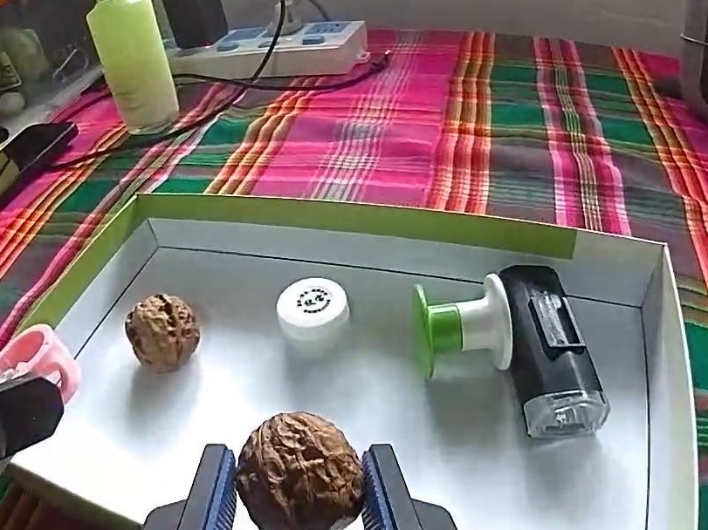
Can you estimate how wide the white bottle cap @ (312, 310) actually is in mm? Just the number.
26
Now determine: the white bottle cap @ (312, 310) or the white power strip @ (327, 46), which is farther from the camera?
white power strip
